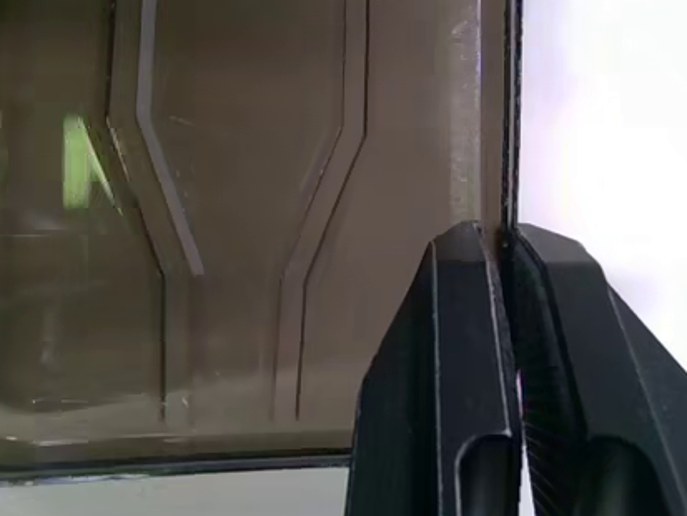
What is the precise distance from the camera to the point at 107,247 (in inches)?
3.97

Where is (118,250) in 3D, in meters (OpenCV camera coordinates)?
(-0.033, -0.001, 0.101)

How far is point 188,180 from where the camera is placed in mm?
102

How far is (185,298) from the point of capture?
0.338 ft

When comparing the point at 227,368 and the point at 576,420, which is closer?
the point at 576,420

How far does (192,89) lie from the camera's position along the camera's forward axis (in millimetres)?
101

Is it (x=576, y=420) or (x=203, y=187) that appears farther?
(x=203, y=187)

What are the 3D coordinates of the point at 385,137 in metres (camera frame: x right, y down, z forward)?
(0.007, -0.020, 0.107)

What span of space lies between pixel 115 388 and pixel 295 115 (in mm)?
49

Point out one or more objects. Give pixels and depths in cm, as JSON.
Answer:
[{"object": "lid", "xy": [208, 142], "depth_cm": 10.2}]

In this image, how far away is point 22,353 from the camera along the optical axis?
0.10m

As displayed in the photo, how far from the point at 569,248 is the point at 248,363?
0.05 meters

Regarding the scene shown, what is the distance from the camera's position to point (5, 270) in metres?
0.10

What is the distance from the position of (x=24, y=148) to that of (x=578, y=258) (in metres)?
0.08

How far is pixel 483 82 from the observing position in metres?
0.11

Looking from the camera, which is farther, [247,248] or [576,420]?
[247,248]

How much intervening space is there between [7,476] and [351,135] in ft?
0.23

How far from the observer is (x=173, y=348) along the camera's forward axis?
0.10 metres
